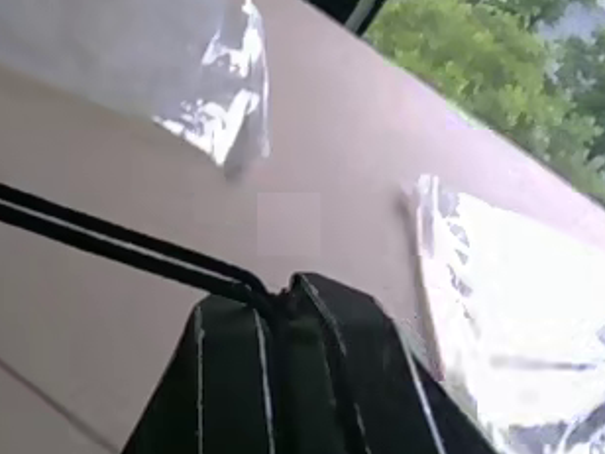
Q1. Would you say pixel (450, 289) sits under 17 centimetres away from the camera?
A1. No

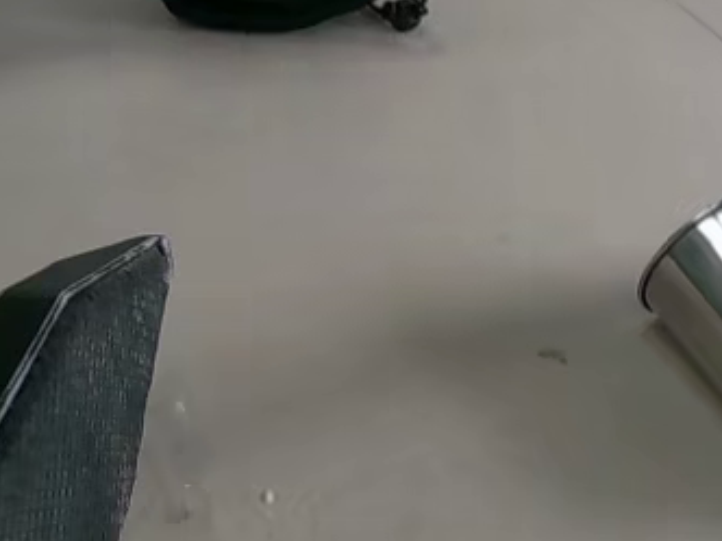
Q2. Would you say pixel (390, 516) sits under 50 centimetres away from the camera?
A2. Yes

